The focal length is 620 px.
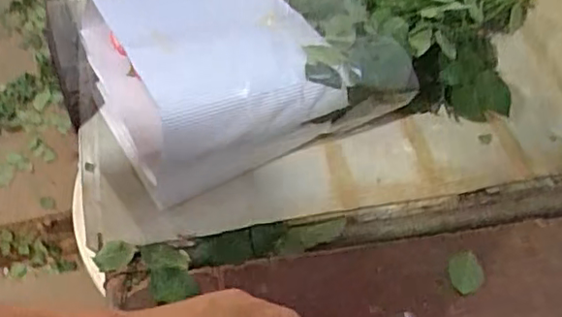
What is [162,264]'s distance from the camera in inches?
25.01

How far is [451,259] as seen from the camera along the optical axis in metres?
0.61

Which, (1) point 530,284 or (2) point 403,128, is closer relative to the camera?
(1) point 530,284

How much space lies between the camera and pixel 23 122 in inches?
63.52

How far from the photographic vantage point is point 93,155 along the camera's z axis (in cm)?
68.0

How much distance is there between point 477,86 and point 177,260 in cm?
37.8

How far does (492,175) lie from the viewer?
68.8 centimetres

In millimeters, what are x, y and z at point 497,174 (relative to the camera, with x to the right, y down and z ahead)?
(228, 17, 687)

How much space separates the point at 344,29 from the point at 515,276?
11.31 inches

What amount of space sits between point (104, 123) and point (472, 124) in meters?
0.42

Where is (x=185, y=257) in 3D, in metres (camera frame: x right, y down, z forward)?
(-0.098, 0.102, 0.640)

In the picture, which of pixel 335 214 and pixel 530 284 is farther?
pixel 335 214

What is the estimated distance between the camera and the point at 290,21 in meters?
0.65

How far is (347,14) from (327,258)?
0.26 meters

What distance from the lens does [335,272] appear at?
2.049ft

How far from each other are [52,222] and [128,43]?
1.02 metres

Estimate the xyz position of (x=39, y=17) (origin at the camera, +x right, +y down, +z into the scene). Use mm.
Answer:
(-741, -431, 1838)

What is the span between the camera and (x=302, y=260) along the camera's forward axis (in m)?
0.64

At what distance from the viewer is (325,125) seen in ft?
2.17

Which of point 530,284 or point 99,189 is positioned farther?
point 99,189

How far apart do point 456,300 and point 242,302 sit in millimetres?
278
